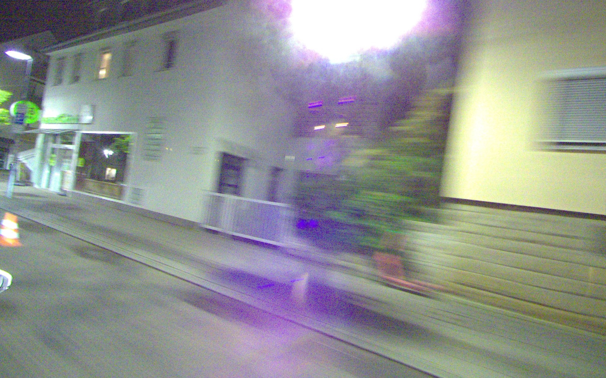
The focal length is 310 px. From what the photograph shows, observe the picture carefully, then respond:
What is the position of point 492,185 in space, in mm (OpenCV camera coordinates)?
(3441, -219, 5685)

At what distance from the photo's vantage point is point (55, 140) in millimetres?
16953

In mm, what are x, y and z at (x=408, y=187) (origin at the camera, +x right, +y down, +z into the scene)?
(2514, -225, 7506)

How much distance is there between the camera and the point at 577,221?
201 inches

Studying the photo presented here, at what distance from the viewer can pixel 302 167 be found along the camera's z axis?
13397 mm

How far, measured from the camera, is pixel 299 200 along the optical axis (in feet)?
25.4

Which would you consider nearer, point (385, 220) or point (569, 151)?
point (569, 151)

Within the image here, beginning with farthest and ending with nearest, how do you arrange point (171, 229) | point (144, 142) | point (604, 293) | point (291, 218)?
point (144, 142)
point (171, 229)
point (291, 218)
point (604, 293)

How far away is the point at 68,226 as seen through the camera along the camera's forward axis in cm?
777

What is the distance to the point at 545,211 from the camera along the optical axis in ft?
17.6

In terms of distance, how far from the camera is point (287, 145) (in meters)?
13.5

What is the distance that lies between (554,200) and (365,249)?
11.2 feet

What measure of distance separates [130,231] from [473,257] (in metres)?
8.14

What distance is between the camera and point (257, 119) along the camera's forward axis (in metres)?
11.6

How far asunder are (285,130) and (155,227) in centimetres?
646

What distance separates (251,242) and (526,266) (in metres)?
6.45

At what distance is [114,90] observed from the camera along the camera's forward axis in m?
13.1

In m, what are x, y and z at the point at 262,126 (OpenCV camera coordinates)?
(-1.61, -2.62, 11.92)

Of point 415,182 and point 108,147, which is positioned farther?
point 108,147

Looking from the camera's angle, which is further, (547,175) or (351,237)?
(351,237)

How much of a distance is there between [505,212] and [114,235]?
331 inches

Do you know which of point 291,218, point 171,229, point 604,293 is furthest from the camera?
point 171,229

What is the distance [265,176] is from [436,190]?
7503 mm
